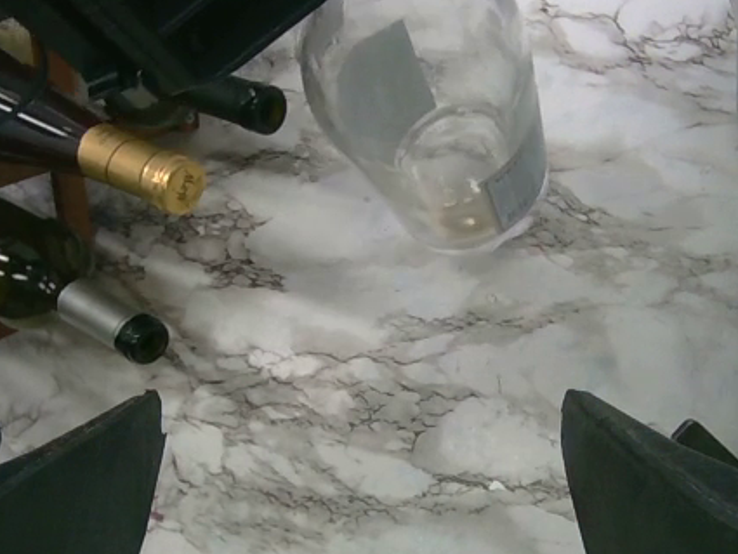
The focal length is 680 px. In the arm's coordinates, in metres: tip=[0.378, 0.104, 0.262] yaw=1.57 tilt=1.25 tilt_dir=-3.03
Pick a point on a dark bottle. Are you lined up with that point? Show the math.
Dark bottle: pixel (19, 263)
Going straight down, the gripper lands at: (529, 507)
Gap right in the picture ~ -0.281 m
Gap up in the picture ~ 0.148 m
Picture right, in the arm's axes = (cos(yaw), sin(yaw)) = (cos(1.57), sin(1.57)) = (0.001, 1.000)
Picture up, in the arm's axes = (-sin(yaw), cos(yaw)) = (-1.000, 0.001)
Move = gap right * picture right + gap up * picture up = -0.281 * (0.001, 1.000) + 0.148 * (-1.000, 0.001) = (-0.148, -0.281) m
Target = tip + move = (0.378, 0.104) + (-0.148, -0.281) = (0.230, -0.177) m
Distance to move = sqrt((-0.148)**2 + (-0.281)**2) = 0.318 m
Lined up (within 0.02 m)? 0.318 >= 0.02, so no
